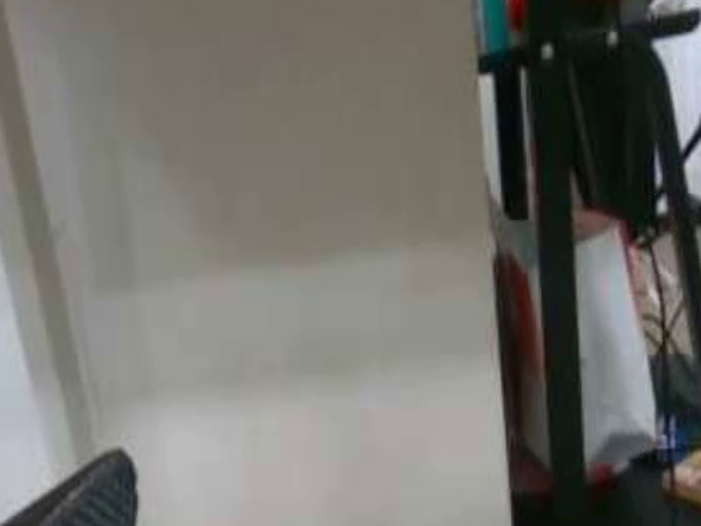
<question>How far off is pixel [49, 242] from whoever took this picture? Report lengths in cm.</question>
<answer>Roughly 78.8 cm.</answer>
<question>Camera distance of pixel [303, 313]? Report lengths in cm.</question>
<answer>86.0 cm or so.</answer>
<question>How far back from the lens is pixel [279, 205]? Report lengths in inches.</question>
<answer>Somewhere near 33.2 in.</answer>
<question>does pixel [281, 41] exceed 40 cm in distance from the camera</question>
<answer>yep</answer>
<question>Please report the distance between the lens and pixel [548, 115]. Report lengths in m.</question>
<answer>It's 0.927 m away.</answer>
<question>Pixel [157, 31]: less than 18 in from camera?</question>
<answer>nope</answer>
